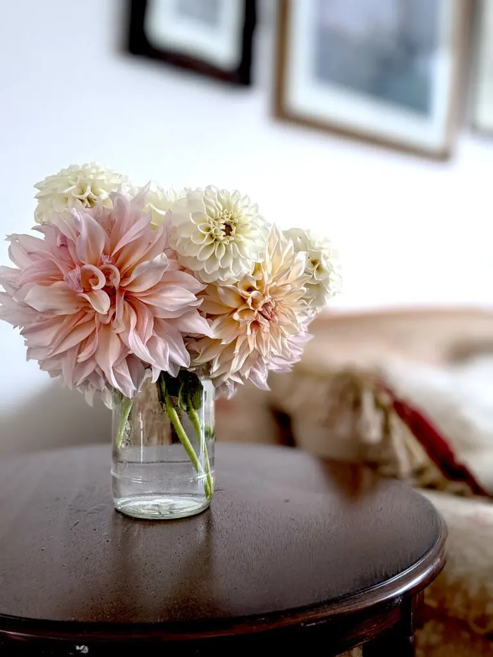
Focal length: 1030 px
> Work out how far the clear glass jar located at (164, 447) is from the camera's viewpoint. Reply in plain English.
Depth: 81.1 centimetres.
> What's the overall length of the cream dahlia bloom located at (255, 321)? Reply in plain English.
Maybe 12.4 centimetres.
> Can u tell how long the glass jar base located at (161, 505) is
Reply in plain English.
7.5 centimetres.
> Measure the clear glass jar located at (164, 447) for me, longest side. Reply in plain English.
close to 12.0 centimetres
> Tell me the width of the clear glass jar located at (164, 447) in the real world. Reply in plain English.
Approximately 8.0 centimetres.
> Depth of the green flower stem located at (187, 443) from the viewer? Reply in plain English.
It's roughly 81.1 centimetres from the lens.
